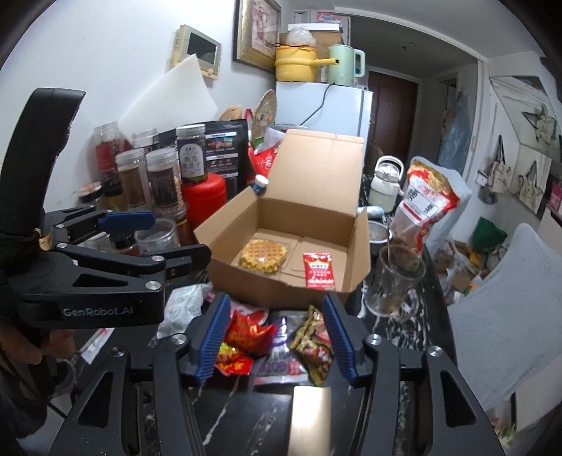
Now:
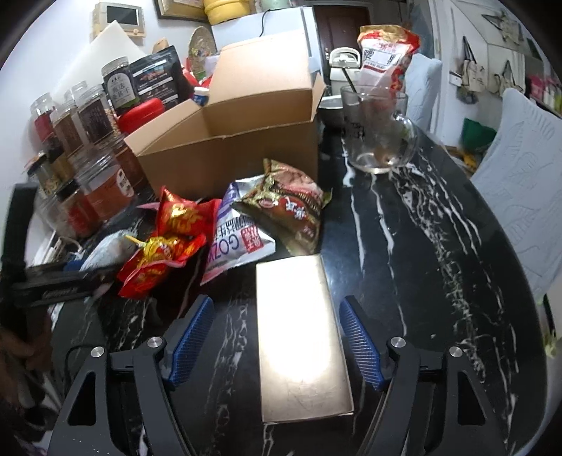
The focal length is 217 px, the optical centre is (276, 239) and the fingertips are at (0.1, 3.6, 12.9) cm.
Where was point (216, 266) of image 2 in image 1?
[267, 376]
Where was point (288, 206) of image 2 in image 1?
[320, 354]
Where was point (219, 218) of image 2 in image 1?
[274, 346]
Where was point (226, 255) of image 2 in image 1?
[275, 372]
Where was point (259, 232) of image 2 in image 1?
[300, 366]
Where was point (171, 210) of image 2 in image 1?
[241, 332]
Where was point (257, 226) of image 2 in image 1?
[299, 362]
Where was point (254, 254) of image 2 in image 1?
[293, 377]
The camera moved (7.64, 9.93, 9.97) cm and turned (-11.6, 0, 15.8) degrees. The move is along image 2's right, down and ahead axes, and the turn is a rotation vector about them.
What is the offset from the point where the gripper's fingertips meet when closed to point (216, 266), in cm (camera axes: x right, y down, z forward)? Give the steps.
In image 1: (267, 376)
Lens distortion: too large to triangulate
Depth: about 16.6 cm
Right of the camera: about -4.7 cm
Down from the camera: about 2.2 cm
From the fingertips = (right, down, depth) - fingertips = (-4.7, 2.2, 16.6) - (0.1, 3.6, 12.9) = (-4.8, -1.4, 3.7) cm
Would closing now pinch that exact spot? no
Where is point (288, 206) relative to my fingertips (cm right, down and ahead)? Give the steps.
In image 1: (320, 354)
Lens distortion: too large to triangulate
Depth: about 16.7 cm
Right of the camera = (x - centre x) * depth / focal length = (288 - 276) * 16.7 / 217 = 0.9 cm
Down from the camera = (y - centre y) * depth / focal length = (206 - 239) * 16.7 / 217 = -2.5 cm
From the fingertips = (right, down, depth) - fingertips = (0.9, -2.5, 16.7) - (0.1, 3.6, 12.9) = (0.8, -6.1, 3.8) cm
Would closing now pinch that exact spot? no
